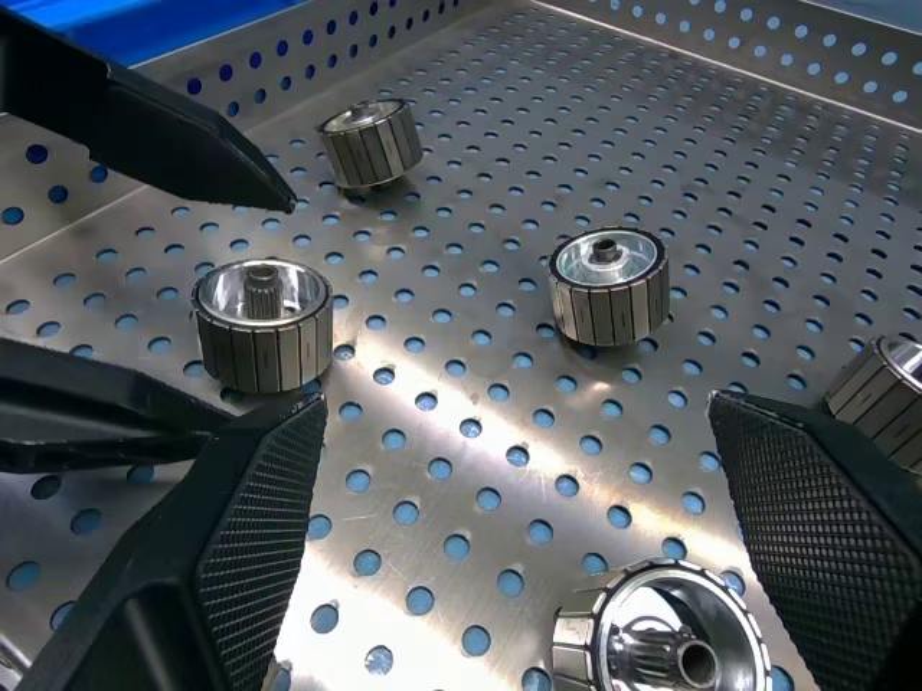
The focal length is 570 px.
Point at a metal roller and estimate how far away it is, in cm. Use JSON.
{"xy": [264, 310], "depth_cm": 16.4}
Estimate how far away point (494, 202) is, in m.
0.24
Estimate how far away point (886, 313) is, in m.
0.22
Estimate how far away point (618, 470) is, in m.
0.17
